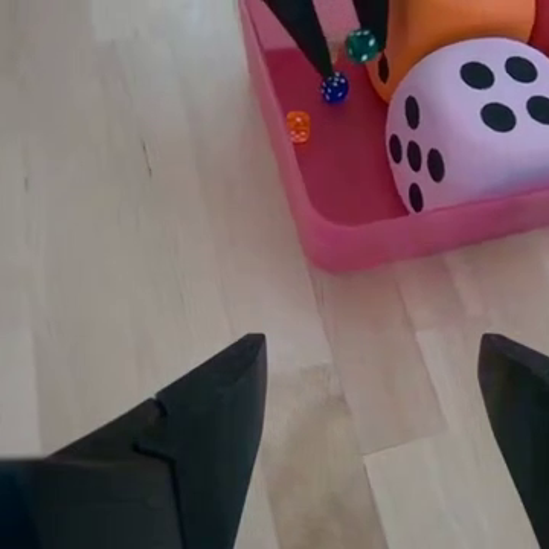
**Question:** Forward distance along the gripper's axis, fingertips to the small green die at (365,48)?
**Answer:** Still 8.2 in.

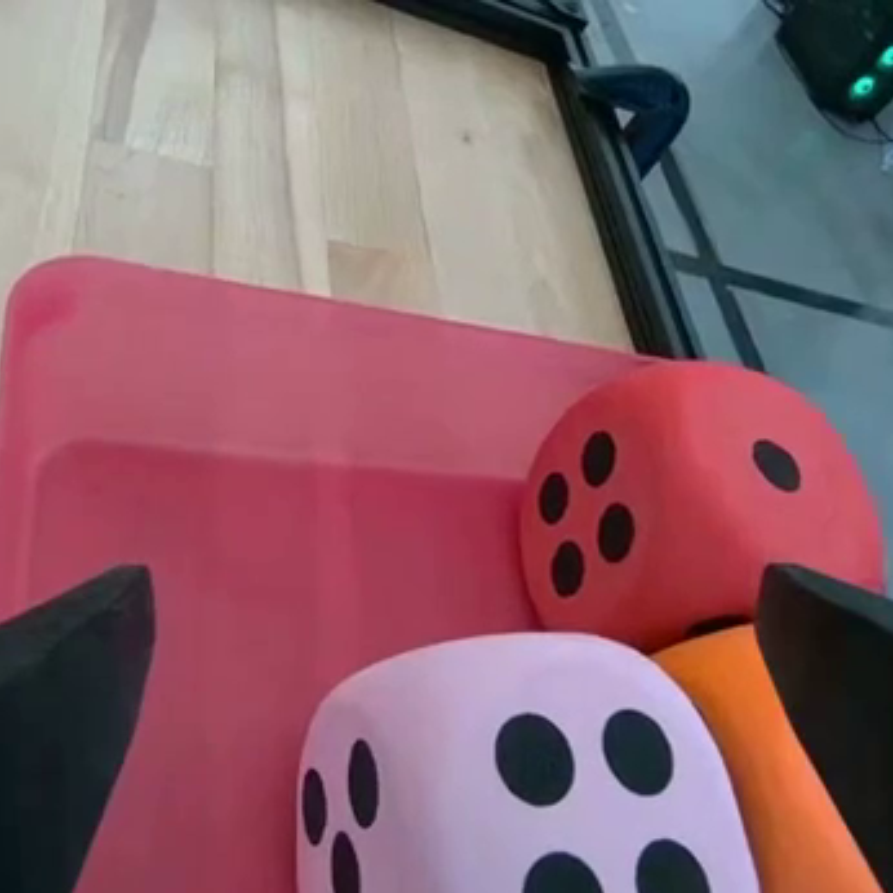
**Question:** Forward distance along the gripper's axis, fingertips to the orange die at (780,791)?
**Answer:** Still 2.3 in.

